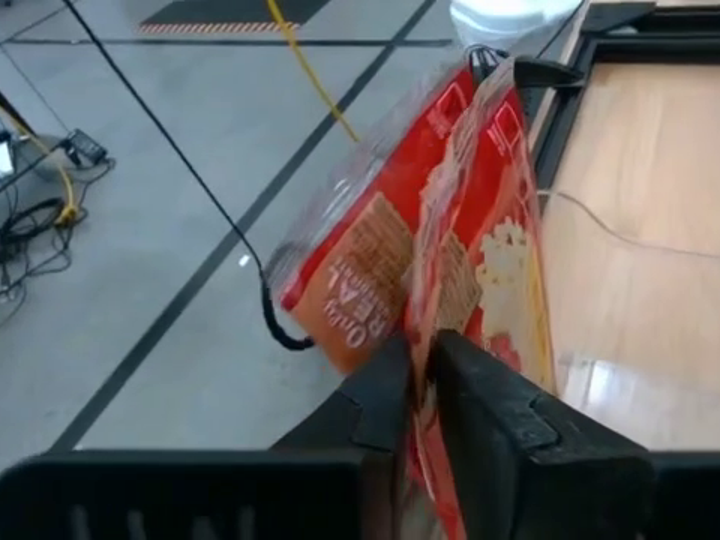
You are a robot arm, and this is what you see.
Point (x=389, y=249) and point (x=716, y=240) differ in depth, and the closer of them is point (x=389, y=249).
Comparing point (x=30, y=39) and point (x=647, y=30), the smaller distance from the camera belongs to point (x=647, y=30).
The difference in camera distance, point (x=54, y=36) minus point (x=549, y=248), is three hundred thirty-two centimetres.
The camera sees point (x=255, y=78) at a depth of two hundred fifty-two centimetres.
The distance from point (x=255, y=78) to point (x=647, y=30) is two hundred thirty-five centimetres.
